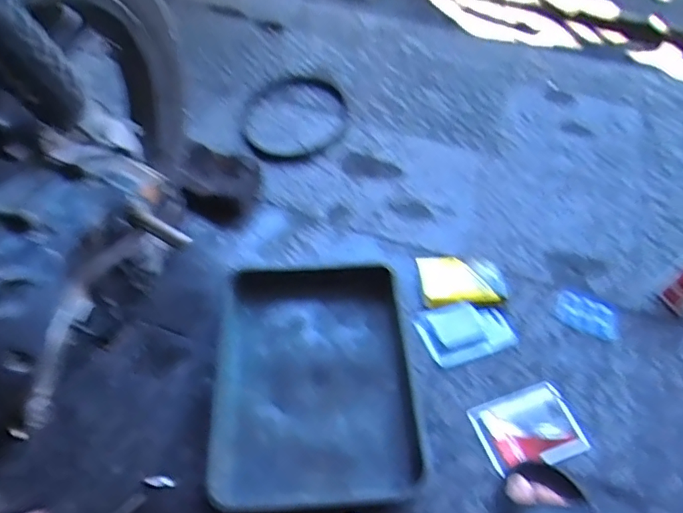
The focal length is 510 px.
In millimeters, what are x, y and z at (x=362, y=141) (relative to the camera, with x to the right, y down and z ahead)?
(43, -237, 1059)

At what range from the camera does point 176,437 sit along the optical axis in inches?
26.70

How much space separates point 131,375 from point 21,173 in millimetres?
361

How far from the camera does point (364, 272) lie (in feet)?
2.61

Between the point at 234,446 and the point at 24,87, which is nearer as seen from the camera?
the point at 24,87

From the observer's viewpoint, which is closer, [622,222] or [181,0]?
[622,222]

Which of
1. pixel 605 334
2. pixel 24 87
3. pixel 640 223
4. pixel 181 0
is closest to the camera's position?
pixel 24 87

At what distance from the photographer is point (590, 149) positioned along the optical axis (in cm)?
103.7

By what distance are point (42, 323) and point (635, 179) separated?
101.8 centimetres

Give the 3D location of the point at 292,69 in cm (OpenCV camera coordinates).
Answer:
(-11.6, -43.9, 120.3)

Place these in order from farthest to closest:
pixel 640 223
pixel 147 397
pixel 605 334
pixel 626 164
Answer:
pixel 626 164, pixel 640 223, pixel 605 334, pixel 147 397

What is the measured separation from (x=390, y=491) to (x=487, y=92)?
88.8 cm

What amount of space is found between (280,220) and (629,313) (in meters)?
0.59

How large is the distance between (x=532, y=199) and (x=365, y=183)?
12.35 inches

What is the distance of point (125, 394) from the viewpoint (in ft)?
2.35

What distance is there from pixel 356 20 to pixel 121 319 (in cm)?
111.1

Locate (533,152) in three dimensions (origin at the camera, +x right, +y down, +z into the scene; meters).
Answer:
(0.396, -0.214, 1.056)

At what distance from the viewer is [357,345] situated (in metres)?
0.76

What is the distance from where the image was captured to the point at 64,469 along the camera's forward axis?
0.65 metres

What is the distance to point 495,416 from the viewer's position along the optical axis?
2.321 ft

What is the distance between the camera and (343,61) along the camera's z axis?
4.098 ft

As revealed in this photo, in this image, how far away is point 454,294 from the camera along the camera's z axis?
0.82 m

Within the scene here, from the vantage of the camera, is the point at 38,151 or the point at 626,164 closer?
the point at 38,151
